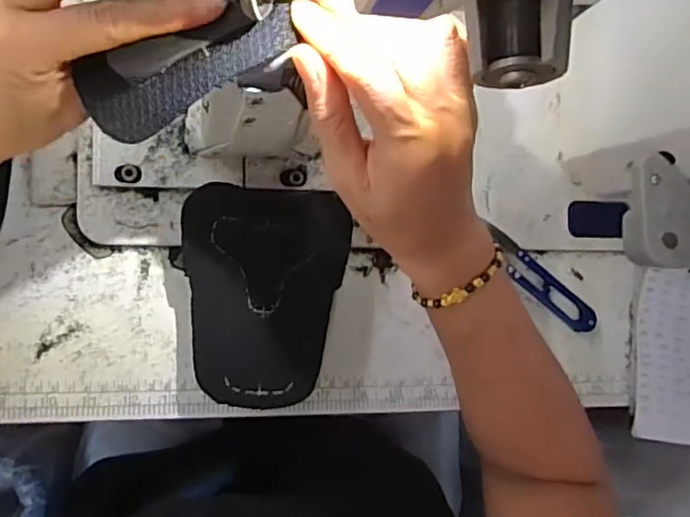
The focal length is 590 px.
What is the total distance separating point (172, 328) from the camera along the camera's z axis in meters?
0.389

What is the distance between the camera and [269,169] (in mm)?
403

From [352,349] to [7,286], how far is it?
235 millimetres

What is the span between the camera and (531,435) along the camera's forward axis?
34.5cm

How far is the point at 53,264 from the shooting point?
1.239 ft

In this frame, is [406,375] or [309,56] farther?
[406,375]

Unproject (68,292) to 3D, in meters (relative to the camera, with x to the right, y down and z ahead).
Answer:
(-0.183, 0.023, 0.377)

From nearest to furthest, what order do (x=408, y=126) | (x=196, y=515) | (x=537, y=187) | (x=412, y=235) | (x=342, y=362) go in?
(x=408, y=126) < (x=412, y=235) < (x=196, y=515) < (x=342, y=362) < (x=537, y=187)

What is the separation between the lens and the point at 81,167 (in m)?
0.381

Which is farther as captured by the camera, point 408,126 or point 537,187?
point 537,187

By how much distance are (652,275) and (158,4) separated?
39.4cm

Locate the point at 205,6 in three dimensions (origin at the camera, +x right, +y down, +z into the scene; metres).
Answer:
(-0.055, -0.100, 0.230)

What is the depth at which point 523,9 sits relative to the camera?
0.384 feet

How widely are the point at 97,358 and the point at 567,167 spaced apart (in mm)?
365

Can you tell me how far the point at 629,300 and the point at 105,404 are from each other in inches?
15.06

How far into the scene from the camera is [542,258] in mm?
454

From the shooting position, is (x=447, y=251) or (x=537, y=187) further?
(x=537, y=187)

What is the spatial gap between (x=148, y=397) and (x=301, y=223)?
15.3cm

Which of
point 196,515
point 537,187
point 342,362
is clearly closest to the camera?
point 196,515

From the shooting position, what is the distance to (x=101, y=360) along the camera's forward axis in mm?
376

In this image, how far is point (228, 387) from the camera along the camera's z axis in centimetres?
34.9

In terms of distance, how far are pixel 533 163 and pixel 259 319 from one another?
0.238 metres

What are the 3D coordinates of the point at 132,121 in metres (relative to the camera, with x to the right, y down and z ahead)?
(-0.087, -0.056, 0.235)
